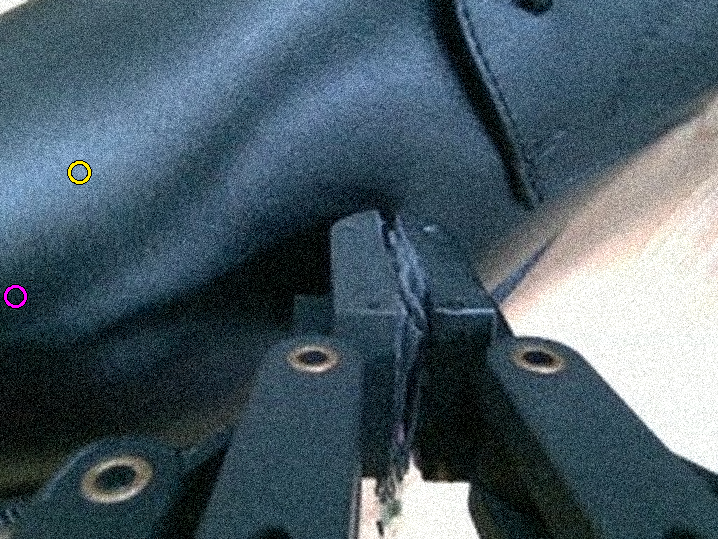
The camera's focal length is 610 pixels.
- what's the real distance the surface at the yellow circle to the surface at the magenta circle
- My estimate is 0.019 m.
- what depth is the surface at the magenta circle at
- The camera is 0.083 m from the surface at the magenta circle.
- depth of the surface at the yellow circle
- It's about 0.084 m away.
